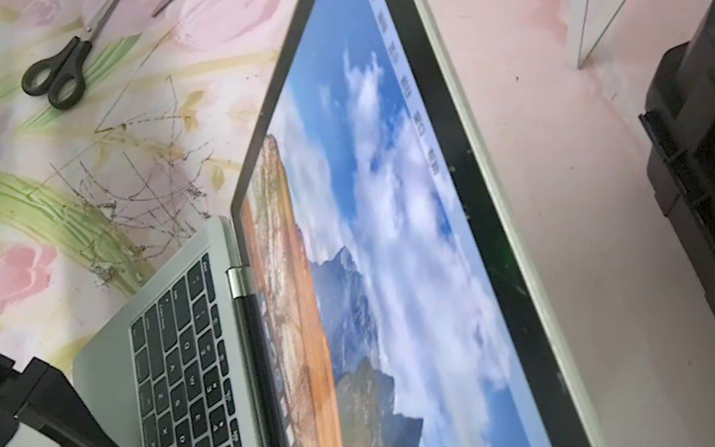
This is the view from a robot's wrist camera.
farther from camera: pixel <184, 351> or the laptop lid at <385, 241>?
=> The more distant is pixel <184, 351>.
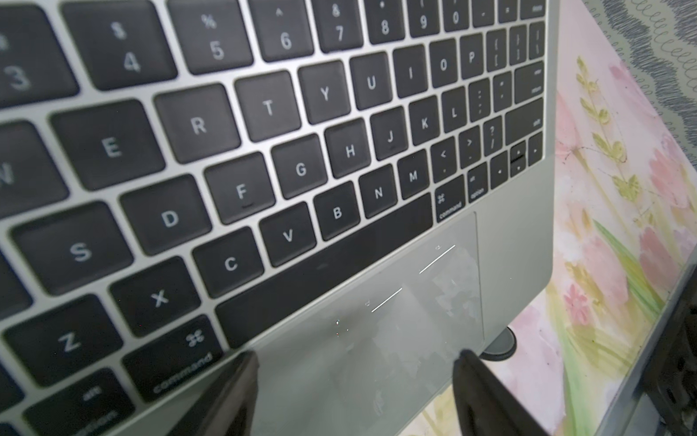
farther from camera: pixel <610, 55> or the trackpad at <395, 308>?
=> The more distant is pixel <610, 55>.
